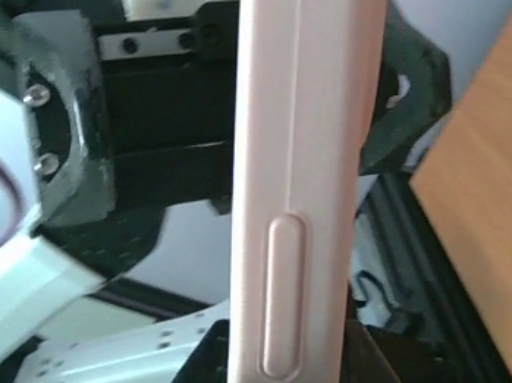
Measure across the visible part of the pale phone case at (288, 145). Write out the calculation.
Real span ≈ 1.3 cm
Edges: (235, 143), (358, 149)
Span in the image = sqrt((358 - 235)^2 + (149 - 143)^2) = 123 px
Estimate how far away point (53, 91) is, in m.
0.179
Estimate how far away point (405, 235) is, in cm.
56.8
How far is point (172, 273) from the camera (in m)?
0.772
